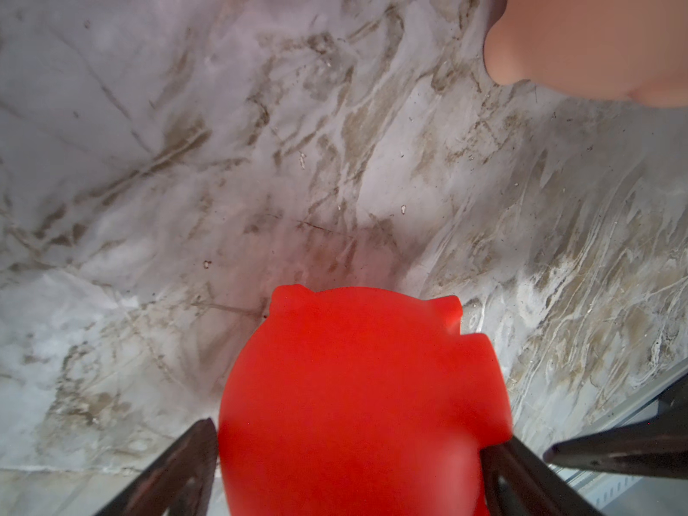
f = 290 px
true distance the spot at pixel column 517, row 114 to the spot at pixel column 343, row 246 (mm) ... 121
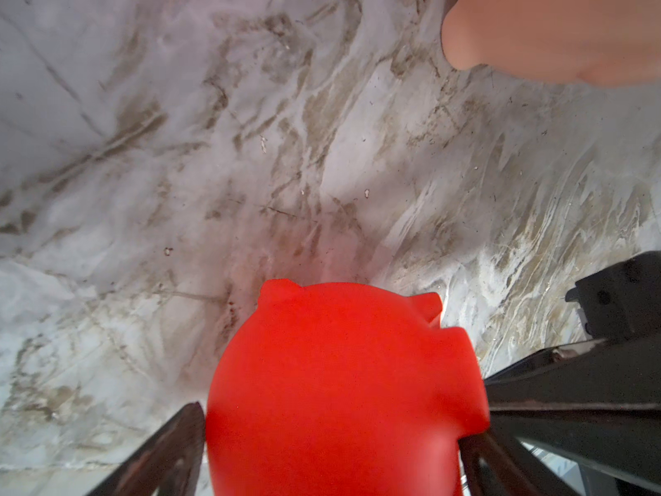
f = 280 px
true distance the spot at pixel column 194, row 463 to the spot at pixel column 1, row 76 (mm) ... 137
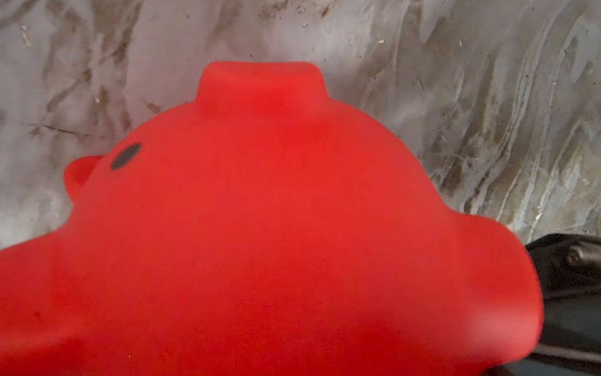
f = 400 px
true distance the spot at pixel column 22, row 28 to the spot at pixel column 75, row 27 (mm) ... 15
